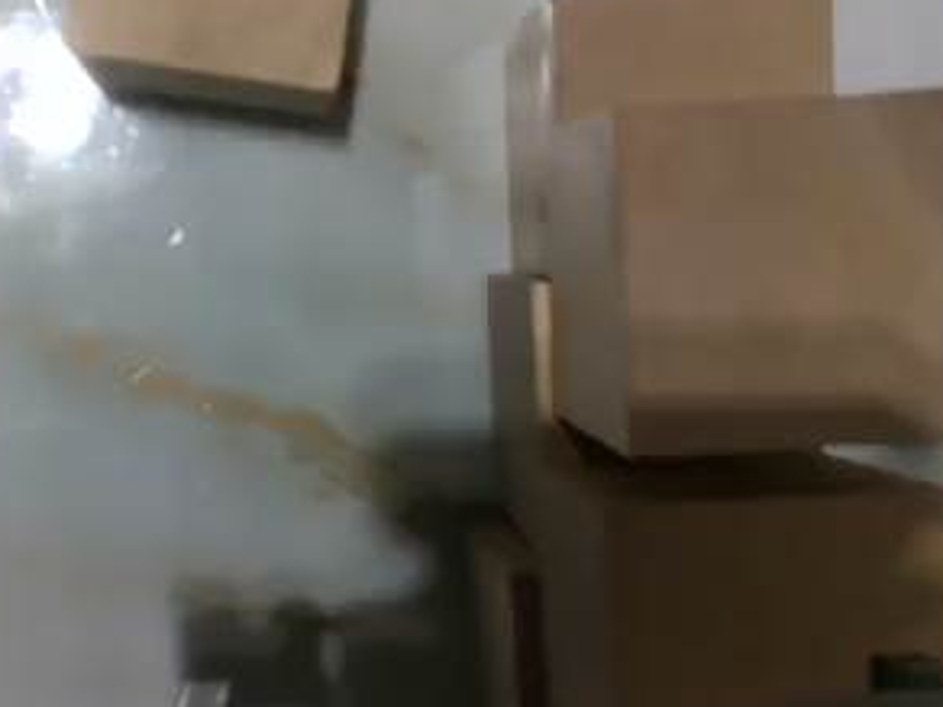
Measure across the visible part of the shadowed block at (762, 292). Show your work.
True size: about 5.9 cm
Opposite edges: (753, 100), (770, 451)
Apparent size = sqrt((770 - 753)^2 + (451 - 100)^2) = 351 px
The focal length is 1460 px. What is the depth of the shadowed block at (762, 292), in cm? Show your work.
Distance = focal length * true size / apparent size = 1460 * 5.9 / 351 = 24.5 cm
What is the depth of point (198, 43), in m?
0.297
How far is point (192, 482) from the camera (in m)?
0.363
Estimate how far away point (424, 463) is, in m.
0.366
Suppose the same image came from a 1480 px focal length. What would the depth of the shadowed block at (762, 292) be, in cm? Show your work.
Distance = focal length * true size / apparent size = 1480 * 5.9 / 351 = 24.9 cm
